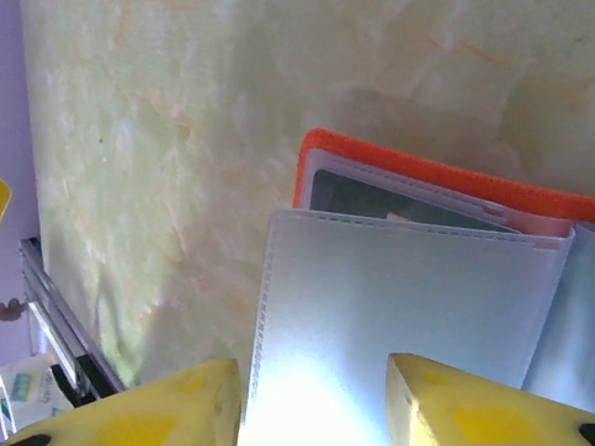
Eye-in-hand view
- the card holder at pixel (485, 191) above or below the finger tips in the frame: above
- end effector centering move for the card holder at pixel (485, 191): 3.9 centimetres right, then 2.7 centimetres up
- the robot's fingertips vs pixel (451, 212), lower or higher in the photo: lower
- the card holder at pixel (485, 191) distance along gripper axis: 2.8 centimetres
